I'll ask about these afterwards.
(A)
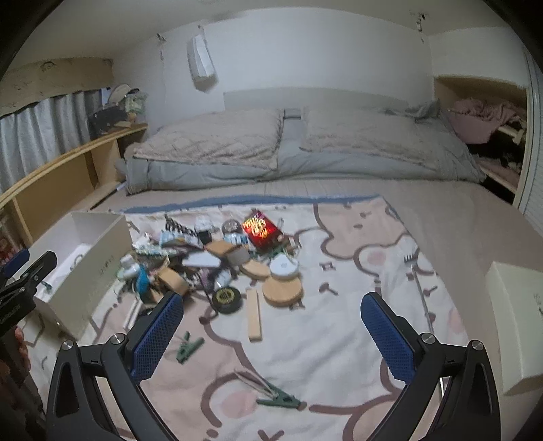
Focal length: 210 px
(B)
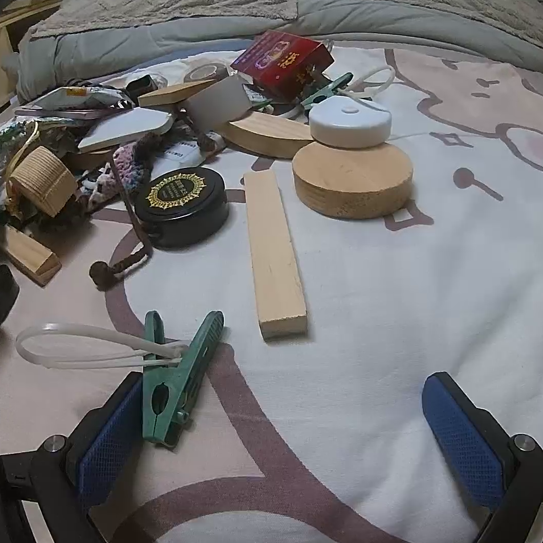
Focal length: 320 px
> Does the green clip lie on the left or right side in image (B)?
left
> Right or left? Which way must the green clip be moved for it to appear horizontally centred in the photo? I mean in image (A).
right
